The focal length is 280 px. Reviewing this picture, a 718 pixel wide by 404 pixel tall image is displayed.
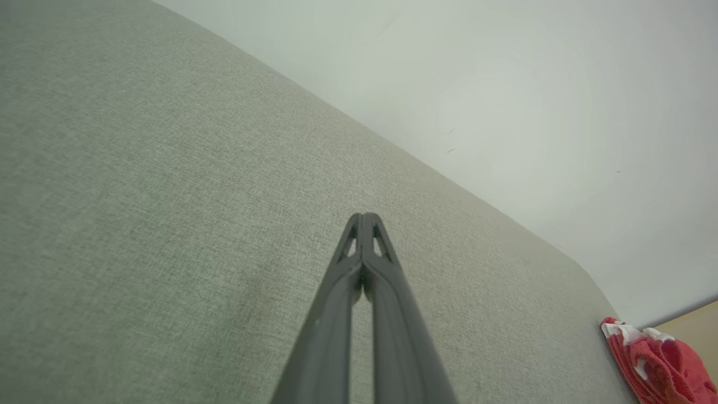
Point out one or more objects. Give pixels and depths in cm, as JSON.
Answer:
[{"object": "garment", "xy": [657, 358], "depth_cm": 30.2}]

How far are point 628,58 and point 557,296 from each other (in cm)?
44.1

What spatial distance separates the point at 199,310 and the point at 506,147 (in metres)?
0.606

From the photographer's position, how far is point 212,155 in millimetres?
195

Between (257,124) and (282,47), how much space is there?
0.940 ft

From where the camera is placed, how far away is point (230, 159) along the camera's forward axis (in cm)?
20.4

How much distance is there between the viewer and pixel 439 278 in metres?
0.250

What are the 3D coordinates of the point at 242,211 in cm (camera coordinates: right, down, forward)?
(-7.3, 1.1, 17.9)

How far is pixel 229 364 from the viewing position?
4.81 inches

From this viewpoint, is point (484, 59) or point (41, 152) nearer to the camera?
point (41, 152)

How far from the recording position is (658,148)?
0.571 metres

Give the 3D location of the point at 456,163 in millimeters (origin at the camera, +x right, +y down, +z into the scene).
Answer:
(211, -65, 602)

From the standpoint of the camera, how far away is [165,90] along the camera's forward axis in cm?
21.8

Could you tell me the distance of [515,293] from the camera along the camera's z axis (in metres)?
0.313

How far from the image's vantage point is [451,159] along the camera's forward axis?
1.961 feet

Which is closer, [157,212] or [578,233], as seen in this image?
[157,212]

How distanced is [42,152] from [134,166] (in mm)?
39

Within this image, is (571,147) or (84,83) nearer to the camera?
(84,83)
